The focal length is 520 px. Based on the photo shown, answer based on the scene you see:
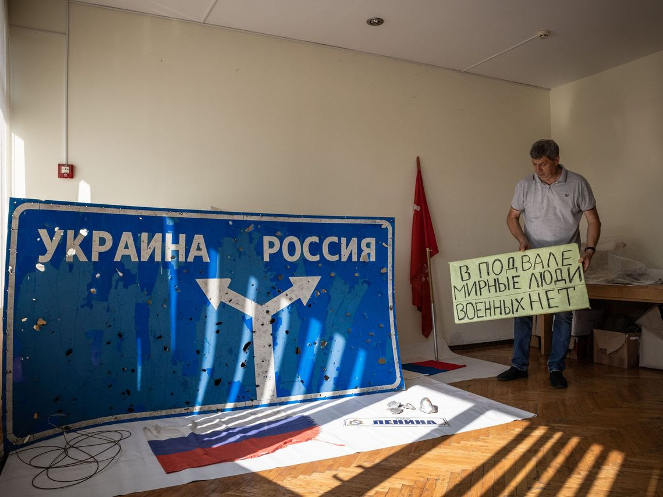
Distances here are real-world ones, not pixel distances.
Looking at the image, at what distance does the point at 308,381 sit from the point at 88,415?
1.16 meters

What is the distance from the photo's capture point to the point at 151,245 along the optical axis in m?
2.79

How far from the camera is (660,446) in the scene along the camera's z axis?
7.61 ft

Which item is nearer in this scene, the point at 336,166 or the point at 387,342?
the point at 387,342

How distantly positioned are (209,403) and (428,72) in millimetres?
3475

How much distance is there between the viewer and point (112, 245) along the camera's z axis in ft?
8.86

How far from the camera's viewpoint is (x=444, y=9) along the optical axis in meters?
3.68

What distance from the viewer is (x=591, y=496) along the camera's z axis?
186 centimetres

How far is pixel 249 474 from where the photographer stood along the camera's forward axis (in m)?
2.05

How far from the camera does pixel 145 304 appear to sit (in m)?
2.74

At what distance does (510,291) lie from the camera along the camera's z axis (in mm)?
3221

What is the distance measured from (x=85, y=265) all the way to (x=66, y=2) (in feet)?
6.17

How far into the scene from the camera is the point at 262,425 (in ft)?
8.57

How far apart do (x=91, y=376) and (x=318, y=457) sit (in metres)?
1.21

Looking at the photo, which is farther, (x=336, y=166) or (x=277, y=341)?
(x=336, y=166)

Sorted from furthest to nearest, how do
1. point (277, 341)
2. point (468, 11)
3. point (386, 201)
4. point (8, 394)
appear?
point (386, 201) → point (468, 11) → point (277, 341) → point (8, 394)

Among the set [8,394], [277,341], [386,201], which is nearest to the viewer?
[8,394]

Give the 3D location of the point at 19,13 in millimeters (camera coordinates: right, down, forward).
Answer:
(-1921, -1449, 3225)

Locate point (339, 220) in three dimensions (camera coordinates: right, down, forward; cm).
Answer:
(5, -17, 330)

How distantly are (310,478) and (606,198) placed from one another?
14.0ft

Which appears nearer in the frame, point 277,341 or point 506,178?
point 277,341

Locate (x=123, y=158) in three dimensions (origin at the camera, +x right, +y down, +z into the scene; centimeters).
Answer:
(-139, -60, 351)

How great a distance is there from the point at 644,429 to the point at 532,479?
919mm
